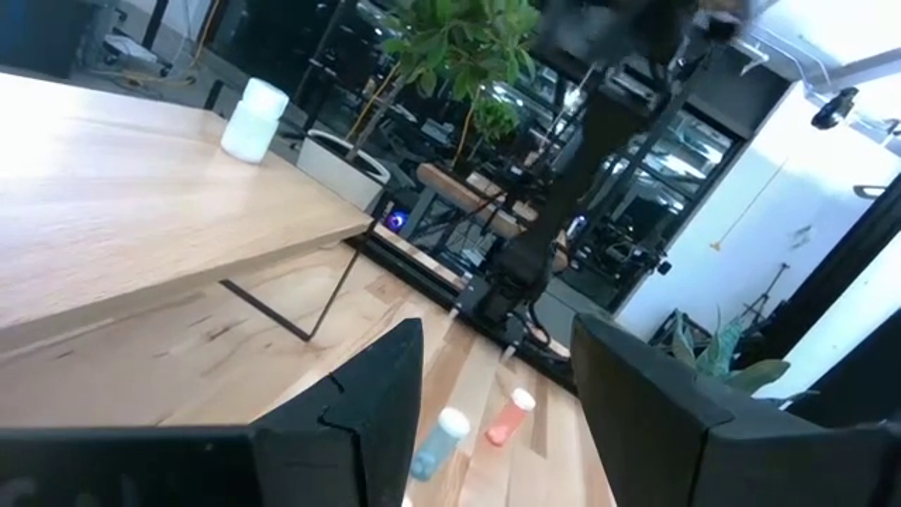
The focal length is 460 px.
What's the depth to the round white cap near (263, 97)?
(A) 249.0cm (B) 130.4cm (C) 35.8cm (D) 68.3cm
Answer: C
What is the longest measurement of the chunky white bottle near (251, 127)?
(A) 2.9cm (B) 6.2cm (C) 4.3cm (D) 2.0cm
Answer: B
